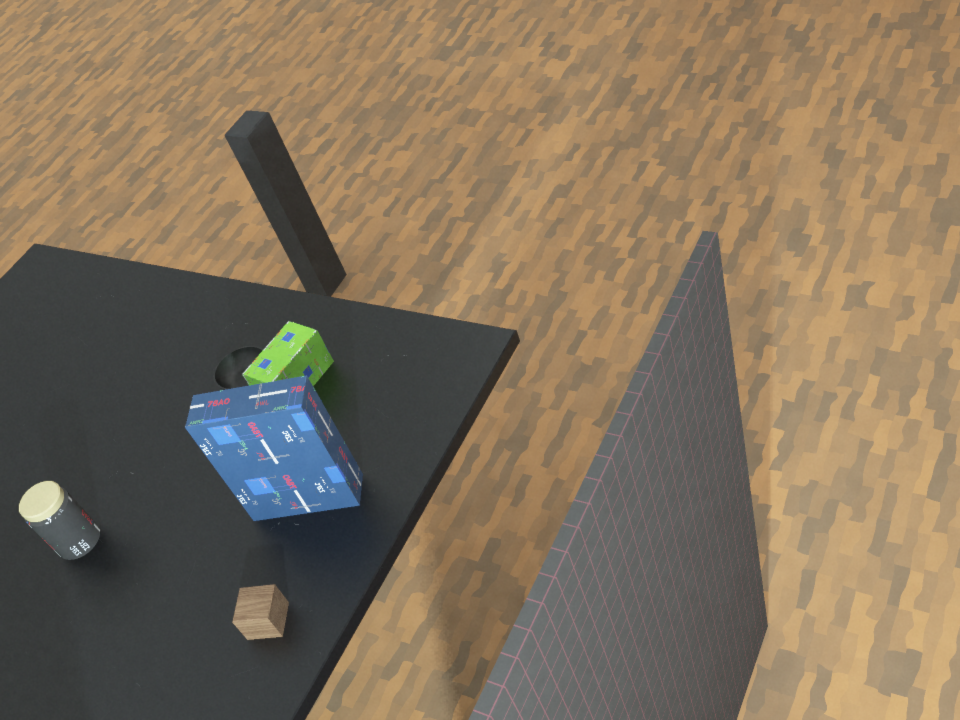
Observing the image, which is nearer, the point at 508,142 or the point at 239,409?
the point at 239,409

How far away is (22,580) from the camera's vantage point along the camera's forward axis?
161.1 cm

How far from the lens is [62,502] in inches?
61.13

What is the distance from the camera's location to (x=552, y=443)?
8.341 feet

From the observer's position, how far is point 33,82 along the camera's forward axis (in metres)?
4.580

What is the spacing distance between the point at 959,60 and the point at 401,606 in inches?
88.30

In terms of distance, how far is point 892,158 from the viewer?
9.504ft

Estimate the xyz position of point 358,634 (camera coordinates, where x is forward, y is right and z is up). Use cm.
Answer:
(232.7, -26.6, -60.0)

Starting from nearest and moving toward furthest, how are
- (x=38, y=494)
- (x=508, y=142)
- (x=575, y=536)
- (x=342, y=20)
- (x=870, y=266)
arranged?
(x=575, y=536)
(x=38, y=494)
(x=870, y=266)
(x=508, y=142)
(x=342, y=20)

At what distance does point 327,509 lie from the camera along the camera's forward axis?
5.076ft

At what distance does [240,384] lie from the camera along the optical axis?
177.2 cm

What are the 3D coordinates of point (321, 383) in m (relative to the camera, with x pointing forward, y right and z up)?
(1.730, -0.257, -0.038)

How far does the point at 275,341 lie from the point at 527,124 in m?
1.939

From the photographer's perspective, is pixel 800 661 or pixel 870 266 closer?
pixel 800 661

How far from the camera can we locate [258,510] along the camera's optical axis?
1.551 meters

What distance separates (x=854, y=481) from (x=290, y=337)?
1269mm

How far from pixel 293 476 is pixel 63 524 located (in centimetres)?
36.2

